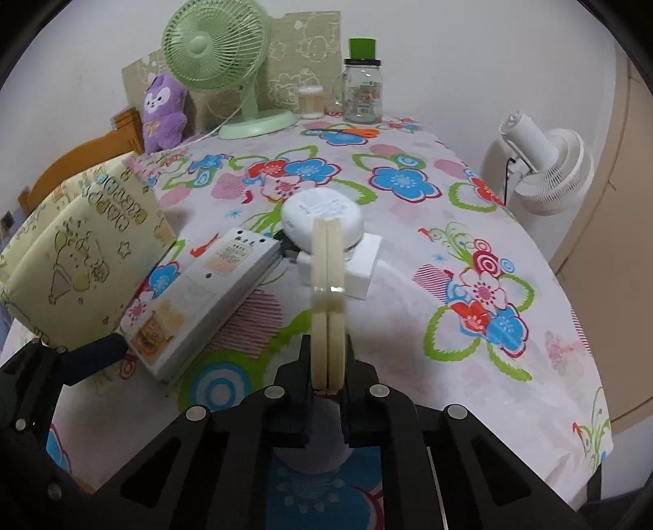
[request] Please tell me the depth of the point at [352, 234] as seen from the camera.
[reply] Along the camera's viewing axis, the point at [352, 234] is 0.141 m out.
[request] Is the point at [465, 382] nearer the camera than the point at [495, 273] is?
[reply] yes
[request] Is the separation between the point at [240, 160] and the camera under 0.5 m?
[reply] yes
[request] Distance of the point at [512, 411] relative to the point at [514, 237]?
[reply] The point at [514, 237] and the point at [512, 411] are 0.168 m apart.
